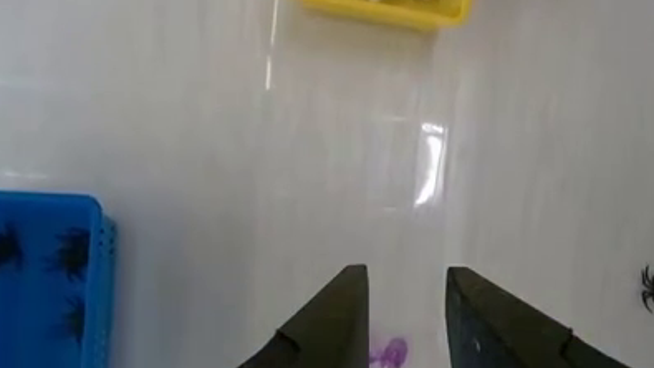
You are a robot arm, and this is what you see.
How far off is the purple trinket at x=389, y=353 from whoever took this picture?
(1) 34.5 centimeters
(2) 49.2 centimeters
1
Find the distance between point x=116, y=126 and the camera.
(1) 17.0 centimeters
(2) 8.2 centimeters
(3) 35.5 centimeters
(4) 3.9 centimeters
3
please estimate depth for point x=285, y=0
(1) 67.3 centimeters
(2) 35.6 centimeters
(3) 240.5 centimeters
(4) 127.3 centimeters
2
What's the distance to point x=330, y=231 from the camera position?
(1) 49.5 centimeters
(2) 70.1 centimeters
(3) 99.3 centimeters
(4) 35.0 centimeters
4
